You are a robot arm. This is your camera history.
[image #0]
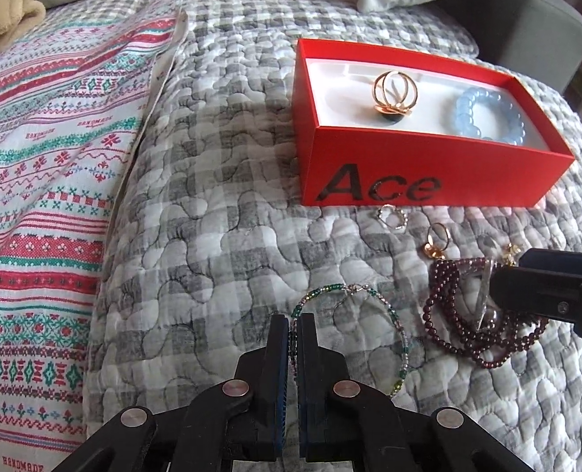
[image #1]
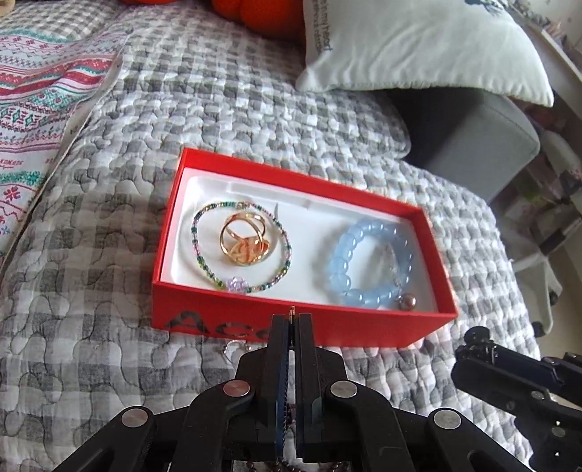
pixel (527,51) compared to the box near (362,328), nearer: The box near (362,328).
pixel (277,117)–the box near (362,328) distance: 26.0 centimetres.
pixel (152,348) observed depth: 16.4 centimetres.
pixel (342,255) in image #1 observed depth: 20.1 centimetres.
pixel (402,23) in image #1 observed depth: 35.6 centimetres.
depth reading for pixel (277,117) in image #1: 35.2 centimetres.
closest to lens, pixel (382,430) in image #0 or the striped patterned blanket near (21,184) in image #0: Pixel (382,430) in image #0.
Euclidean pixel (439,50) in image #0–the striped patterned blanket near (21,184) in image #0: 52.2 centimetres.
